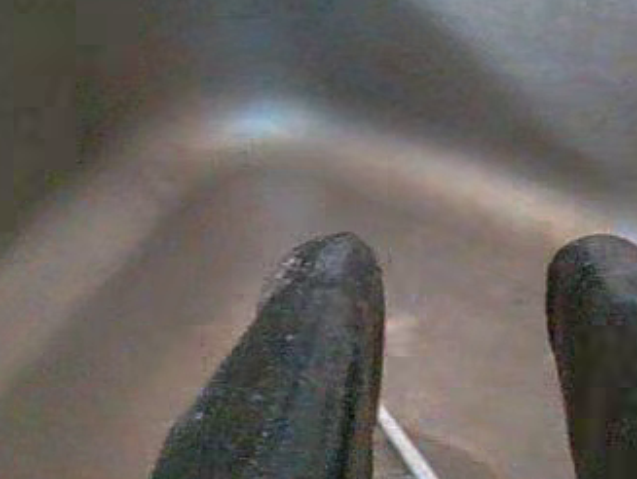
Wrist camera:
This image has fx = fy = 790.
What's the camera's distance to point (94,137)? A rough figure will do.
33 cm

What's the camera's distance to point (20,372)? A rough figure will do.
30 cm

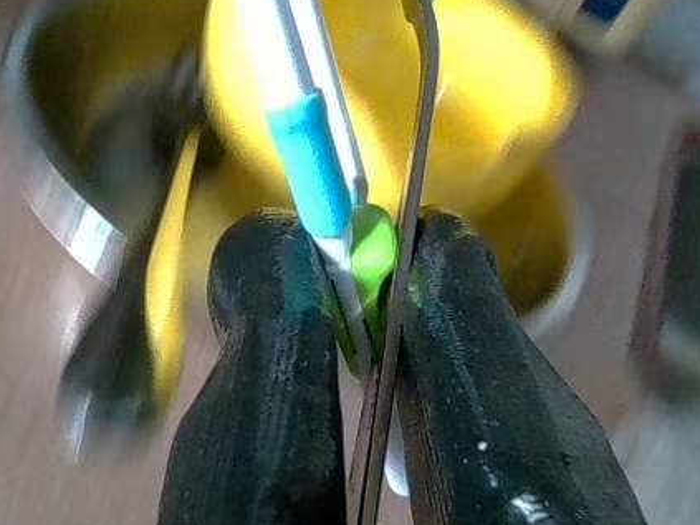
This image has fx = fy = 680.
What's the camera's distance to point (306,433)? A rough figure will do.
6 cm

What's the camera's distance to point (632,85)? A rough figure will do.
40 cm

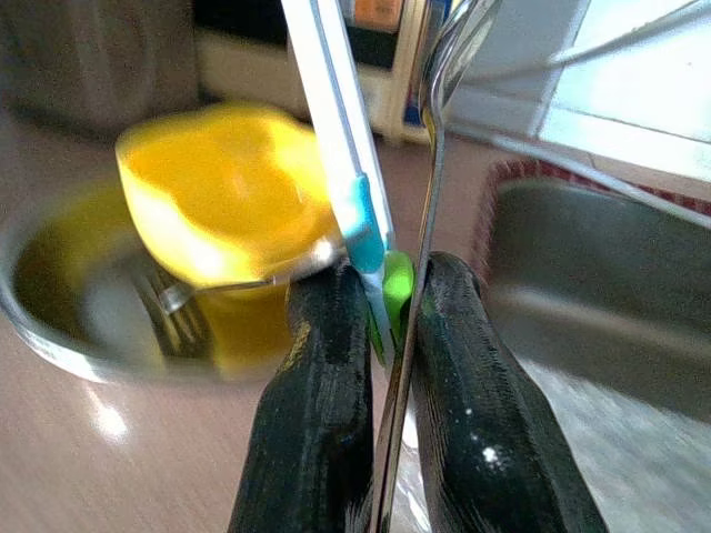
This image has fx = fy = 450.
What's the camera's distance to point (563,211)? A rough figure will do.
43 cm

What's the camera's distance to point (114,260)? A rough figure will do.
21 cm

